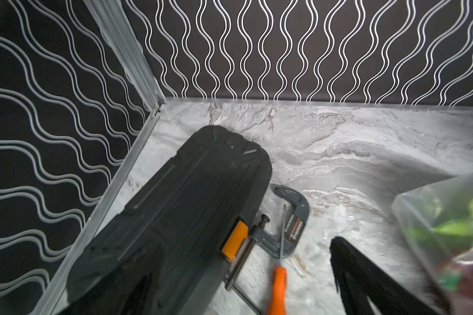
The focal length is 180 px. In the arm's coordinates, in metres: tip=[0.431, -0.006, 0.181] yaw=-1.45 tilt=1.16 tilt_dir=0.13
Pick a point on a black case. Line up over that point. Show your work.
Black case: at (176, 204)
Going straight down, the gripper lands at: (252, 281)
Offset right in the image ≈ -0.090 m
Offset up in the image ≈ 0.068 m
Image right, in the arm's axes = (cos(yaw), sin(yaw)) = (cos(-1.45), sin(-1.45)) = (0.121, -0.993)
Image up, in the arm's axes = (-sin(yaw), cos(yaw)) = (0.993, 0.121)
Move = offset right · image right + offset up · image up = -0.090 · (0.121, -0.993) + 0.068 · (0.993, 0.121) = (0.057, 0.098) m
Goal = tip + move = (0.431, -0.006) + (0.057, 0.098) = (0.488, 0.092) m
Distance to move = √(0.057² + 0.098²) = 0.113 m
Lined up before the move (within 0.02 m)? 0.113 ≥ 0.02, so no
